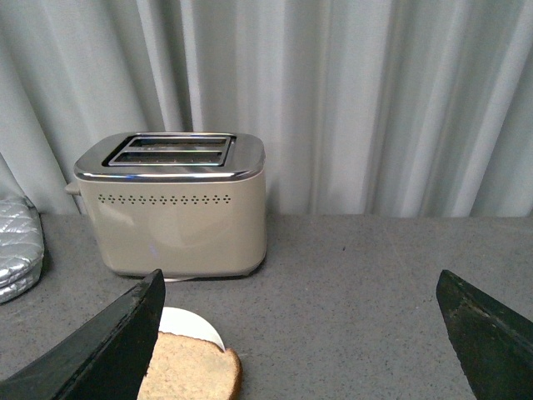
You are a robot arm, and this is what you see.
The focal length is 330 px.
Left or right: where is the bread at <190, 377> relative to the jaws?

From what I can see, left.

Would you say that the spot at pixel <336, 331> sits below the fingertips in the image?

Yes.

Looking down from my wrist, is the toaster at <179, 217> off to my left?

Yes.

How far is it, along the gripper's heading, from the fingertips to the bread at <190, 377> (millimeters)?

Around 131 mm to go.

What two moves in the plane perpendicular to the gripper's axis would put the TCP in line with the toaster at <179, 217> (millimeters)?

It's 122 mm left and 159 mm down.

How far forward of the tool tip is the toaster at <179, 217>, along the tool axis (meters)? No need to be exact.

Approximately 0.29 m.

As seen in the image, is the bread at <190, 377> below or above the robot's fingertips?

In the image, the bread at <190, 377> is below the robot's fingertips.

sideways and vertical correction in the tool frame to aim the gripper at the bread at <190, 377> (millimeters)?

Go 89 mm left and 260 mm down.

